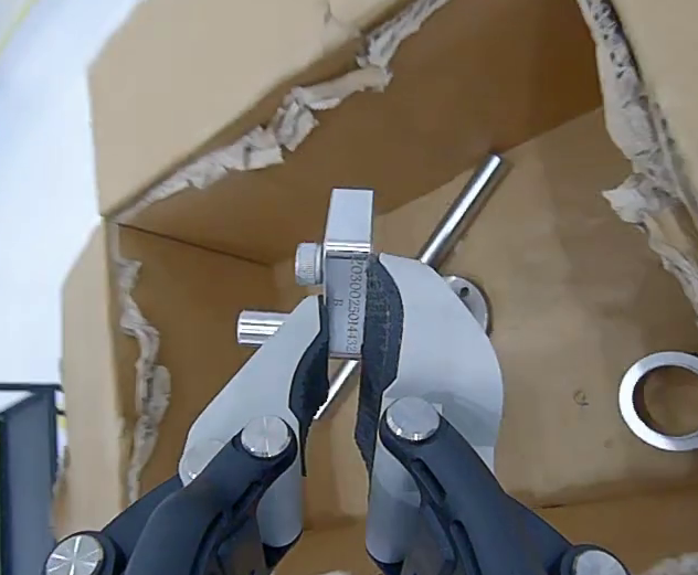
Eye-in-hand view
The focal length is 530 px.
Quick one: how much further out is the point at 14,42 than the point at 380,160, in centimeters? Answer in JSON. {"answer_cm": 252.7}
Pick the nearer of the point at 609,360 and the point at 194,275. Answer in JSON. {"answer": "point at 609,360"}
which one closer to camera, the point at 97,88 or the point at 569,167? Answer in JSON. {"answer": "point at 569,167"}
How far does the point at 239,255 lie from the point of view of this shot, in centimeters? Answer in JSON. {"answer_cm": 41.5}
Between the point at 194,275 and the point at 97,88, how far is it, in centimeters? Answer in JSON. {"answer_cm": 14.4}
What's the as-the-crow-flies distance from the point at 239,255 to the point at 380,160, in centimeters? Answer in JSON. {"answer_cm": 15.0}
